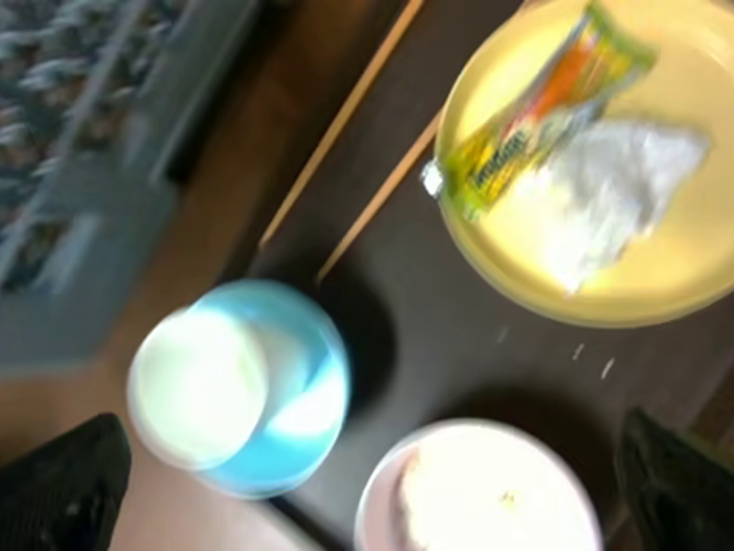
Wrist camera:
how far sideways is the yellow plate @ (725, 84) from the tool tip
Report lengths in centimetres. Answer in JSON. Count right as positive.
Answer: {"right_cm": 19.0}
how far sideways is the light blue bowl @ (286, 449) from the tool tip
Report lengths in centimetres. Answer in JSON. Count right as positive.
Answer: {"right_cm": -4.9}
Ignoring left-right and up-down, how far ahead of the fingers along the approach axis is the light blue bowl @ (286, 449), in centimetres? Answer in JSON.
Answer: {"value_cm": 16.7}
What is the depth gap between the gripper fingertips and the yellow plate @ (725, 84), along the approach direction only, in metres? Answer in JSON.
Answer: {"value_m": 0.206}
